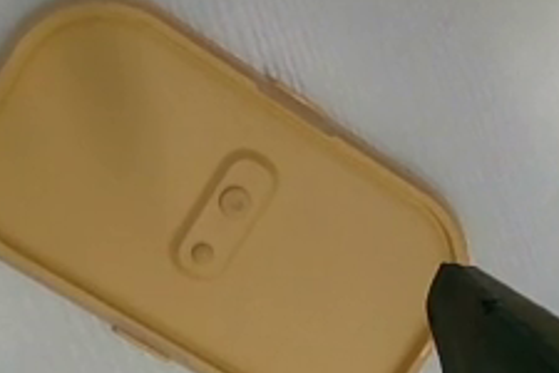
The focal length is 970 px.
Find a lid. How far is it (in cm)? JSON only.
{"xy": [209, 215], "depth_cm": 33.7}
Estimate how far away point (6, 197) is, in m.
0.33
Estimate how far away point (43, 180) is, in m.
0.33
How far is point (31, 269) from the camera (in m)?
0.33
